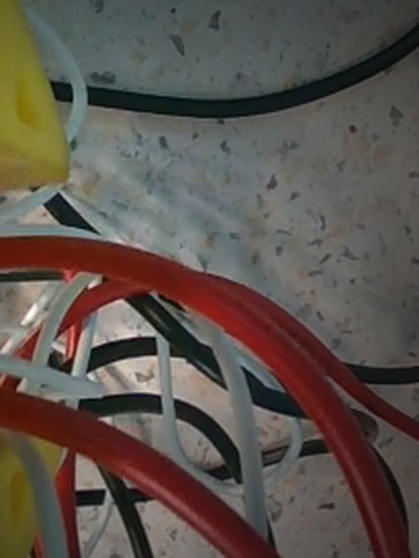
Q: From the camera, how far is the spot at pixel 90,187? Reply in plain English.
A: 0.148 m.
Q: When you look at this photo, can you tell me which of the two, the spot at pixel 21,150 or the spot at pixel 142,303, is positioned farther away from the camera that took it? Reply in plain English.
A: I'd go with the spot at pixel 142,303.
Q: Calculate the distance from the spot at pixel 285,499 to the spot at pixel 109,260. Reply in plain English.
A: Straight line: 0.118 m.
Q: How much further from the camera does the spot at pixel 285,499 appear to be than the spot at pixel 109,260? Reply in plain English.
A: Looks like 0.103 m.
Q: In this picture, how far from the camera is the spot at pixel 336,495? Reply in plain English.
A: Maybe 0.177 m.
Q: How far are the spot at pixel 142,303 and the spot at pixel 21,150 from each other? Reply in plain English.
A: About 0.068 m, straight-line.
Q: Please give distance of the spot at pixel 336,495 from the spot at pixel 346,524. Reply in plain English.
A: About 0.009 m.
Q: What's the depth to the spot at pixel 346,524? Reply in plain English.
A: Maybe 0.180 m.
